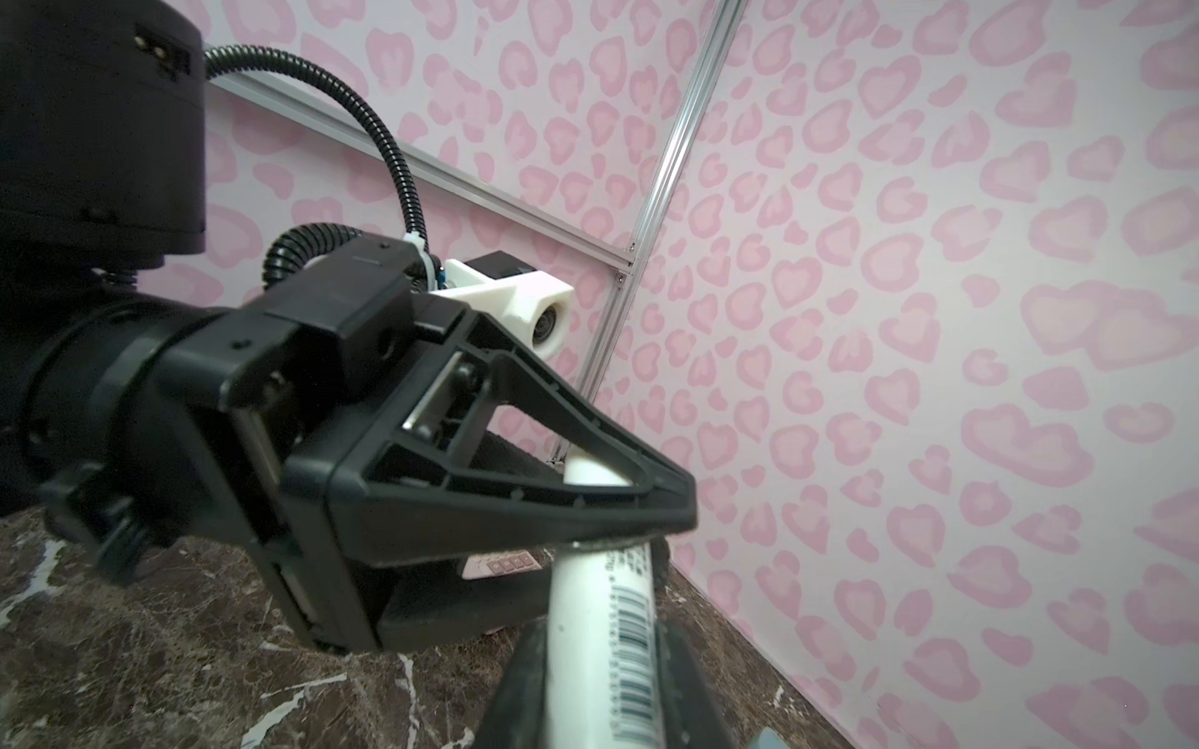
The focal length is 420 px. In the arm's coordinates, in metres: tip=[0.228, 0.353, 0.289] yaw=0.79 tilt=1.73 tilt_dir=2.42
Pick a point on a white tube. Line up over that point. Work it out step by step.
White tube: at (601, 648)
Going straight down, the gripper lands at: (591, 615)
Offset right in the picture: about 0.001 m
Offset up in the picture: about -0.011 m
Picture right, in the arm's axes = (cos(yaw), sin(yaw)) = (cos(0.79), sin(0.79)) = (0.704, 0.710)
Picture up, in the arm's axes = (-sin(yaw), cos(yaw)) = (-0.710, 0.704)
Move = offset right * picture right + offset up * picture up = 0.001 * (0.704, 0.710) + (-0.011) * (-0.710, 0.704) = (0.009, -0.007) m
Goal = tip + move = (0.228, 0.353) + (0.009, -0.007) = (0.237, 0.346) m
Distance to move = sqrt(0.009^2 + (-0.007)^2) = 0.011 m
Lined up before the move (within 0.02 m)? 0.011 < 0.02, so yes
